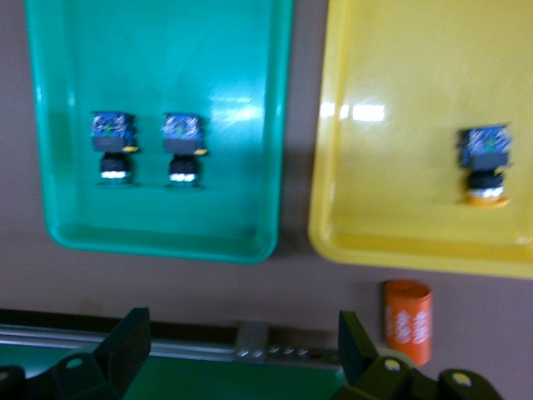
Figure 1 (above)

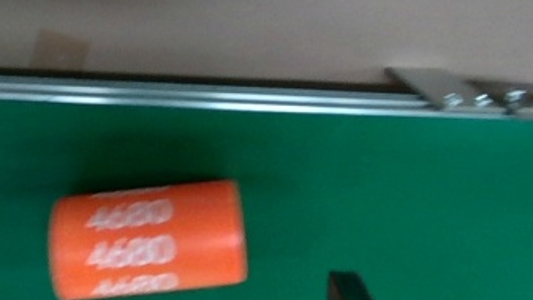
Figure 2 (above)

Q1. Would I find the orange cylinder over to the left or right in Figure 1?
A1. Right.

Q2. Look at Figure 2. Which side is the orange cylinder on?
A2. Left.

